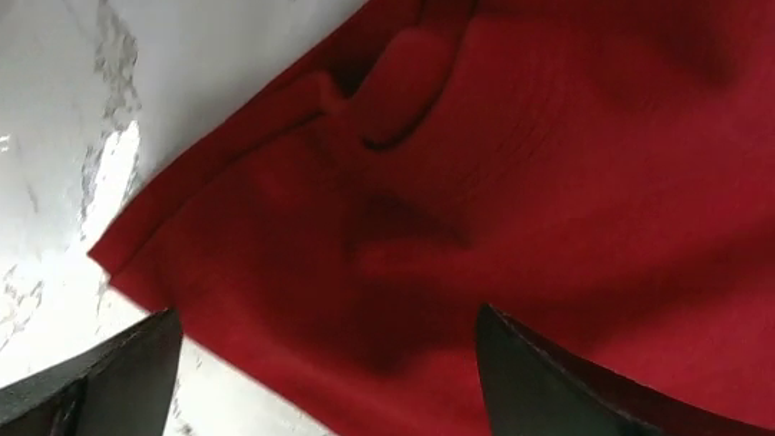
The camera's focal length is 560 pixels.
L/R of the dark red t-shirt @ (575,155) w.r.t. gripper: right
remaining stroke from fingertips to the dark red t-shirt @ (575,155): 32mm
